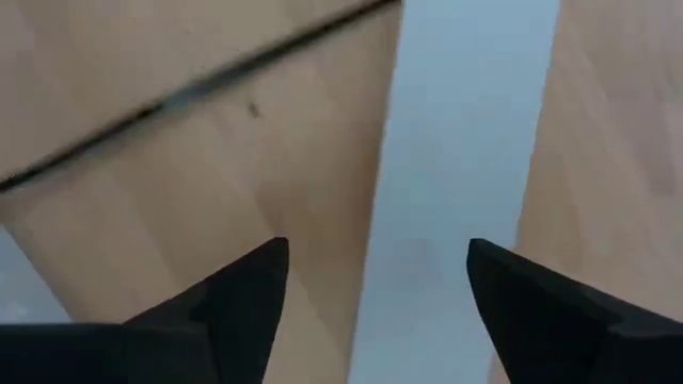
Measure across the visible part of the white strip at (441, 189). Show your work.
Actual size ≈ 5.2 cm
Opposite edges: (379, 179), (520, 202)
Size in pixels = √((520 - 379)² + (202 - 179)²) = 143 px
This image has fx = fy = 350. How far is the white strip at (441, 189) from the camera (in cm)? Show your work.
Depth = focal length · actual size / size in pixels = 350 · 5.2 / 143 = 12.7 cm
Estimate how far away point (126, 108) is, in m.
0.135
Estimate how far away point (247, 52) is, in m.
0.132
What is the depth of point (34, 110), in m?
0.137
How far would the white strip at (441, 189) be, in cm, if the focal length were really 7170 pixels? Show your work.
Depth = focal length · actual size / size in pixels = 7170 · 5.2 / 143 = 260.7 cm
